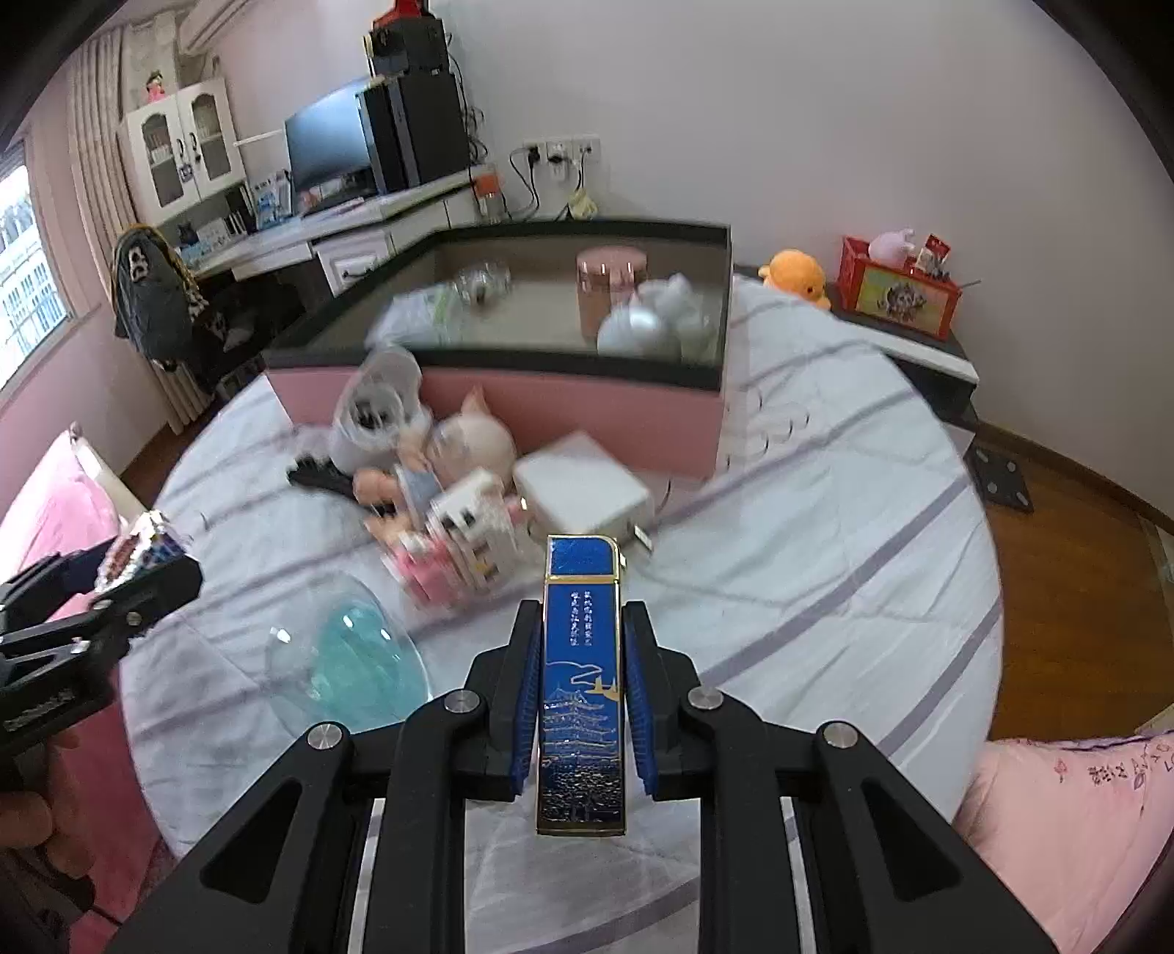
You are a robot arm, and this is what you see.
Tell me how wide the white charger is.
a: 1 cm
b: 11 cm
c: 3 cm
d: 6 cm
d
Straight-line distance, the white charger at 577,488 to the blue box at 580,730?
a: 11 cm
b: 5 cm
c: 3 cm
a
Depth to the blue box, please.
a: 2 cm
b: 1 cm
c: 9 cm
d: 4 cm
c
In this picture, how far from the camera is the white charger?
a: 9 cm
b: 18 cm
b
